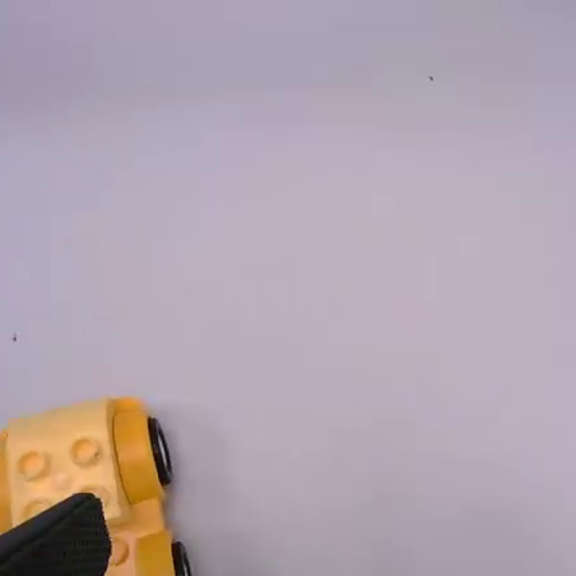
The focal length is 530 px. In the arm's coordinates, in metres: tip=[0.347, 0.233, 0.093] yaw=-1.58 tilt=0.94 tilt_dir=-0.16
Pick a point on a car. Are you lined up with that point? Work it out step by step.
Car: pixel (67, 457)
Spot straight below the gripper: (293, 561)
Offset right in the picture: about -0.079 m
Offset up in the picture: about 0.028 m
Picture right, in the arm's axes = (cos(yaw), sin(yaw)) = (cos(-1.58), sin(-1.58)) = (-0.009, -1.000)
Picture up, in the arm's axes = (-sin(yaw), cos(yaw)) = (1.000, -0.009)
Move = offset right * picture right + offset up * picture up = -0.079 * (-0.009, -1.000) + 0.028 * (1.000, -0.009) = (0.029, 0.079) m
New position = tip + move = (0.347, 0.233) + (0.029, 0.079) = (0.376, 0.312) m
Length of the move = sqrt(0.029^2 + 0.079^2) = 0.084 m
Lined up (within 0.02 m)? 0.084 >= 0.02, so no
